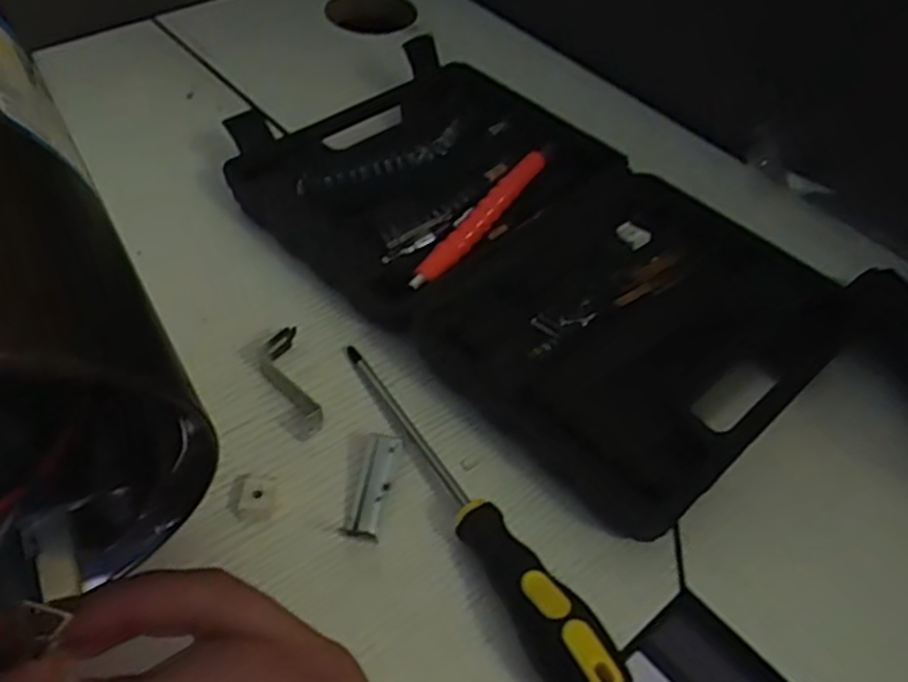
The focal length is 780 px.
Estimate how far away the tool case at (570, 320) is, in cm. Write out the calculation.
Edge pixels: (242, 112), (695, 500)
Real size across the view ≈ 35.8 cm
Size in pixels = √((695 − 242)² + (500 − 112)²) = 596 px
Depth = focal length × real size ÷ size in pixels = 780 × 35.8 ÷ 596 = 46.9 cm
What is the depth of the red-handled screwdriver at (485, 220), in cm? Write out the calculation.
Edge pixels: (545, 153), (413, 288)
Real size across the view ≈ 11.4 cm
Size in pixels = √((545 − 413)² + (288 − 153)²) = 189 px
Depth = focal length × real size ÷ size in pixels = 780 × 11.4 ÷ 189 = 47.0 cm
